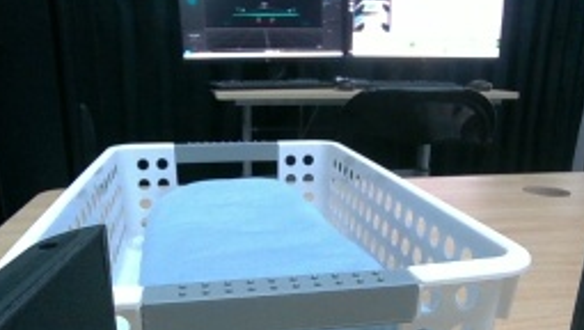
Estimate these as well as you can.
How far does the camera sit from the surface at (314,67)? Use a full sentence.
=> In camera coordinates, the surface at (314,67) has a depth of 2.03 metres.
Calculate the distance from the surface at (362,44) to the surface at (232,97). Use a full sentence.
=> From the surface at (362,44) to the surface at (232,97) it is 0.71 metres.
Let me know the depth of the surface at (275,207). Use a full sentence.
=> Looking through the camera, the surface at (275,207) is about 0.32 metres away.
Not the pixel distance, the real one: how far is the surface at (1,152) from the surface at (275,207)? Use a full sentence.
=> In the real scene, the surface at (1,152) and the surface at (275,207) are separated by 1.36 metres, point to point.
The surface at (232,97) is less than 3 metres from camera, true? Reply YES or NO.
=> YES
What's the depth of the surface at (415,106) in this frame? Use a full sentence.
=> The camera is separated from the surface at (415,106) by 1.34 metres.
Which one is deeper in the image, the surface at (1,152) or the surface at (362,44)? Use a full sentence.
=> In this photo, of the surface at (362,44) and the surface at (1,152), the more distant one is the surface at (362,44).
